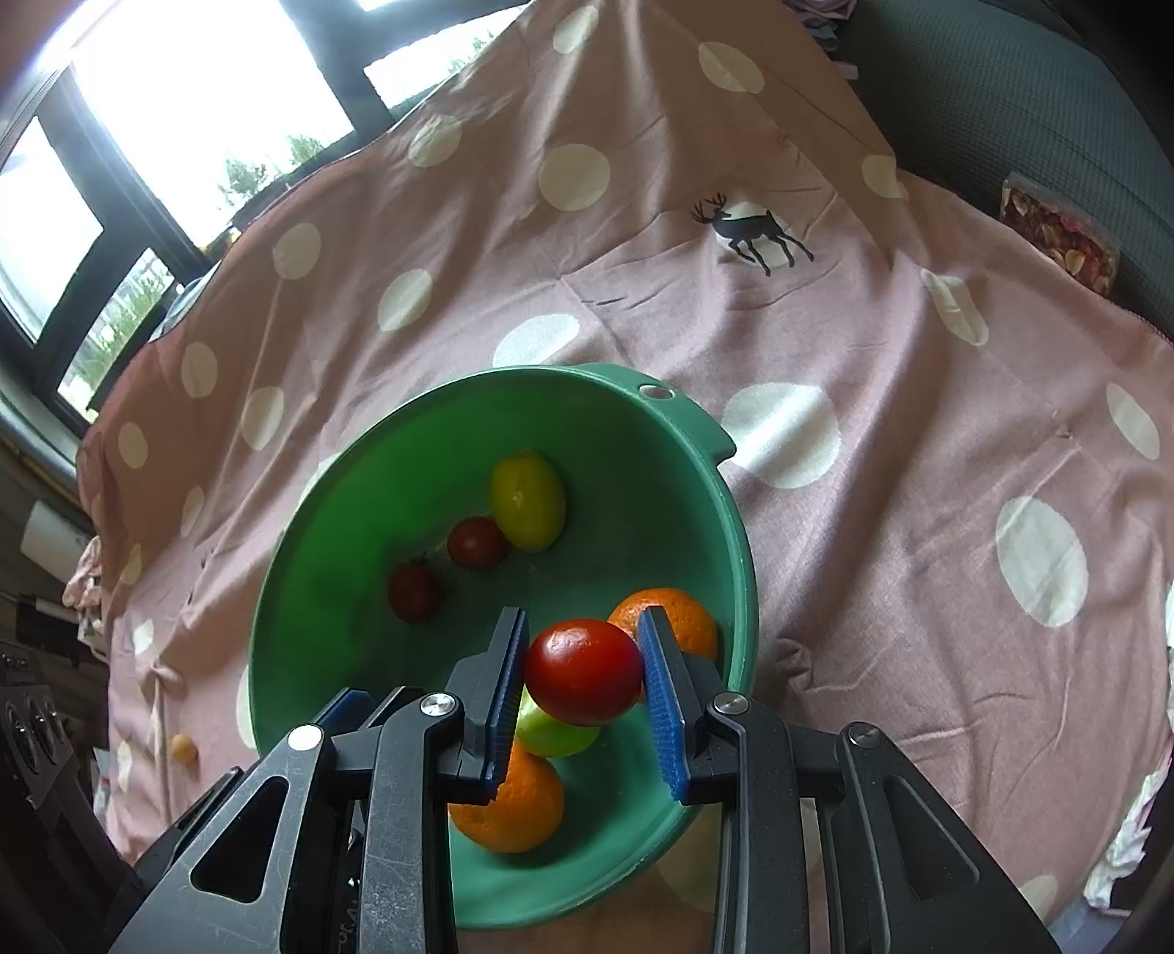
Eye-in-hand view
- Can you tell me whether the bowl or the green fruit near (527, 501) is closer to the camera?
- the bowl
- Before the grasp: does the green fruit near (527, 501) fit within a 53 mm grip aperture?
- yes
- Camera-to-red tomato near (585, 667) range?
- 101 mm
